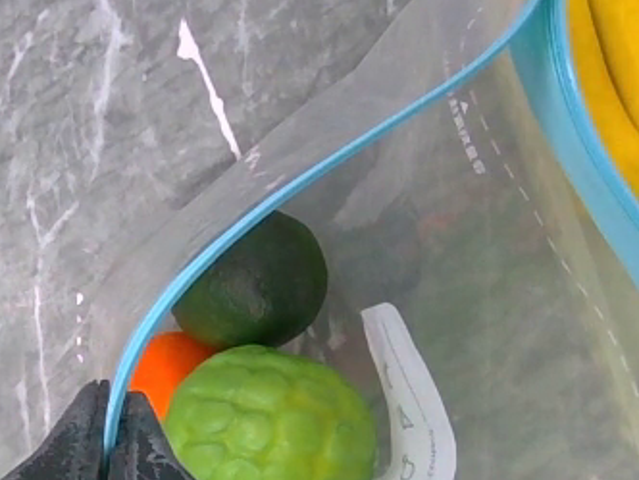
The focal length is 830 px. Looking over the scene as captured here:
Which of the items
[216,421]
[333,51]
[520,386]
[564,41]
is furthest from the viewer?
[333,51]

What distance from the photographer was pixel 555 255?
377mm

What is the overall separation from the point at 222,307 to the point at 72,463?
19.4 cm

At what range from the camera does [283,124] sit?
393mm

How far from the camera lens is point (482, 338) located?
37.5cm

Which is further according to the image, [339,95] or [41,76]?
[41,76]

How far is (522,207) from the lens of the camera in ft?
1.254

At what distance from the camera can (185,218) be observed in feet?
1.301

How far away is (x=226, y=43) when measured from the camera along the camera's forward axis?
41.4 centimetres

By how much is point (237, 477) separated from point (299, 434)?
23 mm

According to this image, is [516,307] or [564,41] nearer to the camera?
[564,41]

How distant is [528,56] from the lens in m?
0.171

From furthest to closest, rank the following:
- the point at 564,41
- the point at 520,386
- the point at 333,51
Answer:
1. the point at 333,51
2. the point at 520,386
3. the point at 564,41

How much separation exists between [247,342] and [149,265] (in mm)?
113

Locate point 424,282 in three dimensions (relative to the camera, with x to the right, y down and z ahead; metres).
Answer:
(0.044, 0.019, 0.382)

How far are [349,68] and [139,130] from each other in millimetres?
105

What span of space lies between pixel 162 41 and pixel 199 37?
0.019 meters

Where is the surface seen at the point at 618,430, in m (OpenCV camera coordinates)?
(0.119, 0.078, 0.362)

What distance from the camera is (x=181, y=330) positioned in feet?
1.026

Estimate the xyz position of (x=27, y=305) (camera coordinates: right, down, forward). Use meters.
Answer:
(-0.148, 0.033, 0.404)

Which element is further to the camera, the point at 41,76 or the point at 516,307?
the point at 41,76

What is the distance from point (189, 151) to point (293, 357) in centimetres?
16.4

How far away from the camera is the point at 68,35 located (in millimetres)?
427
